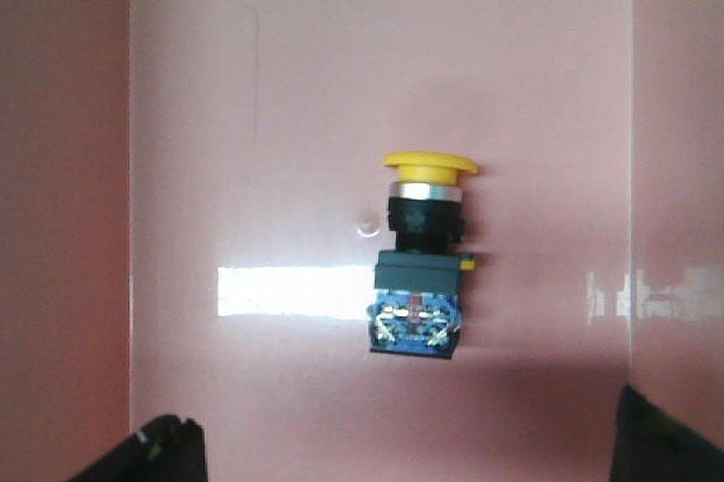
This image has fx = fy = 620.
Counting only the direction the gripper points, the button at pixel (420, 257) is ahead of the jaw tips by 13.0 cm.
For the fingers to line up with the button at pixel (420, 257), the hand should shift 0.7 cm to the right.
